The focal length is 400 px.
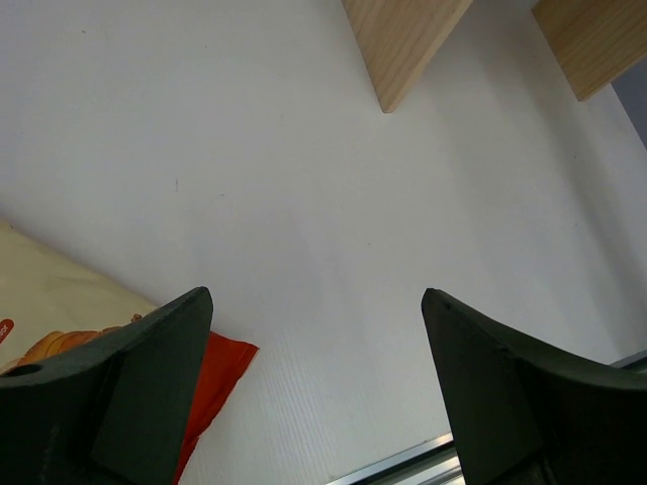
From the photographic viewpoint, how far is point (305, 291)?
1.341ft

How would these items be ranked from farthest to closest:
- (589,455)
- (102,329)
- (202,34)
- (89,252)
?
(202,34) → (89,252) → (102,329) → (589,455)

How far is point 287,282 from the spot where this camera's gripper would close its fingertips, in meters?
0.261

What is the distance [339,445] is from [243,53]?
0.460 meters

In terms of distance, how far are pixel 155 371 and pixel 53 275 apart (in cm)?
27.0

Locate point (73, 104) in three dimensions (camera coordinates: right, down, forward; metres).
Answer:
(-0.260, -0.146, 0.403)

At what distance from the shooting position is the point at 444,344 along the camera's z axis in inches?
4.92

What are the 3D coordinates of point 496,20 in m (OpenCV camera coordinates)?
(0.295, -0.388, 0.670)

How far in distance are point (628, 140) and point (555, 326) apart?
0.405 meters

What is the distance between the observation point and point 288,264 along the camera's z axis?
16.28 inches

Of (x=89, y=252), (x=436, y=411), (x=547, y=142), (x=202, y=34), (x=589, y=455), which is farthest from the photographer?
(x=547, y=142)

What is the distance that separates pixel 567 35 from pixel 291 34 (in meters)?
0.482

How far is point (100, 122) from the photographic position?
405 millimetres

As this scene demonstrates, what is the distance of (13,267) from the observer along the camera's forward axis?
0.296 m

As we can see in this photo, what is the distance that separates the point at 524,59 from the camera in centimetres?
65.6

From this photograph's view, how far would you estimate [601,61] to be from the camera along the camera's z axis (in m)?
0.622

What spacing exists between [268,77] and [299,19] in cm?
11.8

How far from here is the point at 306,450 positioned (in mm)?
359

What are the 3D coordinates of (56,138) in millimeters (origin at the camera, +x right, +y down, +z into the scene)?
(-266, -106, 386)

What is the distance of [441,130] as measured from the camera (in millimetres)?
544

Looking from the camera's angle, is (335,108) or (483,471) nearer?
(483,471)

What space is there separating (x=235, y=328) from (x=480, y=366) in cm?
31.0

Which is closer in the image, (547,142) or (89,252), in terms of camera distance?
(89,252)

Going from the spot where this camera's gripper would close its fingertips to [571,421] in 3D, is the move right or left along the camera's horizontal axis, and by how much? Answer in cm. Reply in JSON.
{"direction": "right", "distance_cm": 4.1}

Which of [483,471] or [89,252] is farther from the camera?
[89,252]

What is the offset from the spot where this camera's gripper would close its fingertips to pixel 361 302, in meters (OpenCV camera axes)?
(0.041, 0.041, 0.273)

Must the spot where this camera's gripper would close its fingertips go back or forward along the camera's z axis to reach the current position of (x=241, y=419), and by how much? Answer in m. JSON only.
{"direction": "forward", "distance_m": 0.203}
